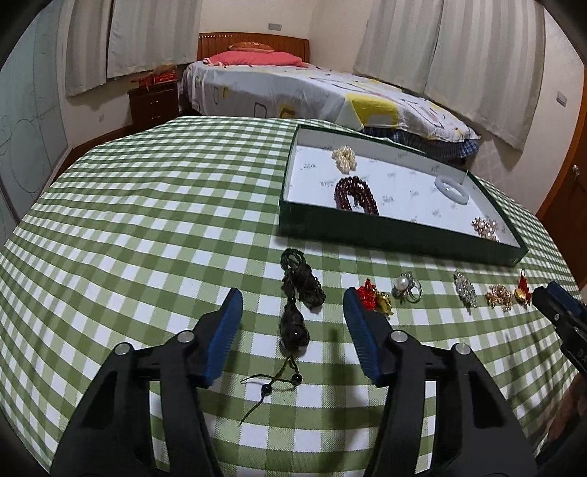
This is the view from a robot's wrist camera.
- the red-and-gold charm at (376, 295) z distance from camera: 15.0 cm
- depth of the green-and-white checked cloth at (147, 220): 18.7 cm
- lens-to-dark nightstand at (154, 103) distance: 142.1 cm
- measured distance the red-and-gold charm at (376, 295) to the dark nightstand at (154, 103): 214.7 cm
